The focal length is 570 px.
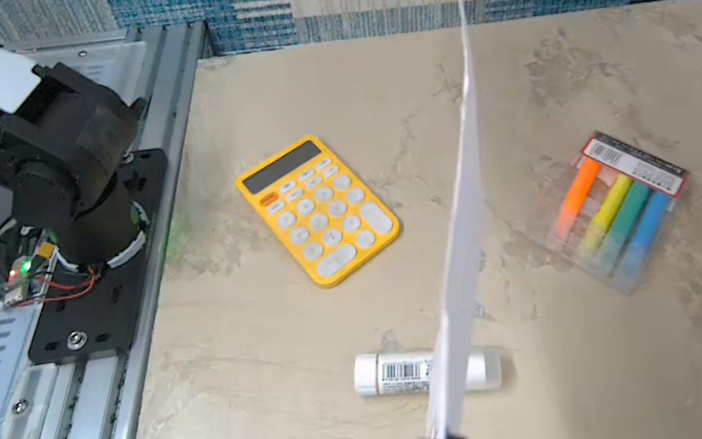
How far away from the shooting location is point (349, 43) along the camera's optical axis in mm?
676

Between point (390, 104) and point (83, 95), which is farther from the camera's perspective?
point (390, 104)

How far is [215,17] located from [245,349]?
17.19 inches

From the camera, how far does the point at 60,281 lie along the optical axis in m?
0.50

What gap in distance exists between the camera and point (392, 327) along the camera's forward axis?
1.474 ft

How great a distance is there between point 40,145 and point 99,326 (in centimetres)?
14.1

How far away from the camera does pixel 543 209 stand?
1.621ft

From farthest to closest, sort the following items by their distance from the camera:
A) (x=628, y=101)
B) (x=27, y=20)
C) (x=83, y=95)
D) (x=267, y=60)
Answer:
(x=27, y=20)
(x=267, y=60)
(x=628, y=101)
(x=83, y=95)

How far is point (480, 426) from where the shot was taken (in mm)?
395

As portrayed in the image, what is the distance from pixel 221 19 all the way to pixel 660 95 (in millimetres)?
530

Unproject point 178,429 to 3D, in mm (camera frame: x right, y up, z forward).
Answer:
(-111, -129, 429)

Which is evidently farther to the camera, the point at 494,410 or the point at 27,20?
the point at 27,20

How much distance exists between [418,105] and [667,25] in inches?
13.03

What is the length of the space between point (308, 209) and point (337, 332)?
0.355ft

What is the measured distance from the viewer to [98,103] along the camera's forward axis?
1.428 feet

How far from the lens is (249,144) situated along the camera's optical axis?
23.17 inches

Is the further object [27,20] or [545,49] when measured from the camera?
[27,20]

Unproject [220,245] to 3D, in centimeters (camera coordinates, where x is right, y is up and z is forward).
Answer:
(-10.6, -1.8, 51.8)

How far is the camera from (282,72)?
25.79 inches

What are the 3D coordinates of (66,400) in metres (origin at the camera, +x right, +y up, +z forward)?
(-0.194, -0.115, 0.456)

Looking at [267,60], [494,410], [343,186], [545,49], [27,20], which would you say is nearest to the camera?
[494,410]

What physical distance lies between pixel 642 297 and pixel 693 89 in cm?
26.8

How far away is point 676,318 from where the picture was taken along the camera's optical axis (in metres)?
0.42
